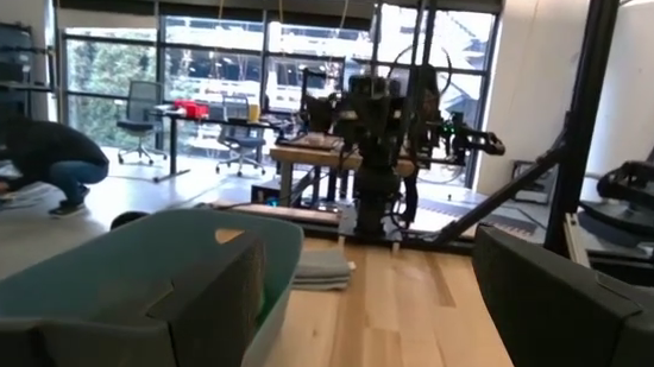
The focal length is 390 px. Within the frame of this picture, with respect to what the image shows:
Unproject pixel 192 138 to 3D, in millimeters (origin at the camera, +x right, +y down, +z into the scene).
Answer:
(-1411, -473, 4025)

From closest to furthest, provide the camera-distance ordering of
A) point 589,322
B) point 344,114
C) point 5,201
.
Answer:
1. point 589,322
2. point 344,114
3. point 5,201

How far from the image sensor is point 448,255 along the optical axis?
76.2 centimetres

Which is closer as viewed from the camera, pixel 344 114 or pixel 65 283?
pixel 65 283

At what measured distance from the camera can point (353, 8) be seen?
403.9 cm

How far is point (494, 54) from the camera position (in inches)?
150.77

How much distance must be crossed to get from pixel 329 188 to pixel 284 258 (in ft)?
8.186

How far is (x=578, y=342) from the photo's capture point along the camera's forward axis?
0.066 meters

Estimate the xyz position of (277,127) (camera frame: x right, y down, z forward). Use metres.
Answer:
(-0.462, -0.524, 3.611)

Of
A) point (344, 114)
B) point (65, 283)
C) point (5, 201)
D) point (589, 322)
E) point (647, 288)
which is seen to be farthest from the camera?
point (5, 201)

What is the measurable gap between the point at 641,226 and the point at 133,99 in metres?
4.476

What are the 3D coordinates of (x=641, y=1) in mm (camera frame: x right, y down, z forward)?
(2797, -1618, 3329)

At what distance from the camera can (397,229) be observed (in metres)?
0.807

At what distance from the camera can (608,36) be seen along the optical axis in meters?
0.645

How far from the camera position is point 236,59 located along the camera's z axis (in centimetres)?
407.0

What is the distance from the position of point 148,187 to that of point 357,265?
134.92 inches

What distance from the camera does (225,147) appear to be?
13.077 feet

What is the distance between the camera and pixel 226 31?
13.285 ft

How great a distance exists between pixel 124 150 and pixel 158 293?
15.459ft

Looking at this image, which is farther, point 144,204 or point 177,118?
point 177,118

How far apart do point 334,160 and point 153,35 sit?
3.215 metres

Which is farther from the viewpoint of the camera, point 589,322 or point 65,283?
point 65,283

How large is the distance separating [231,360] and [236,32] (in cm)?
439.0
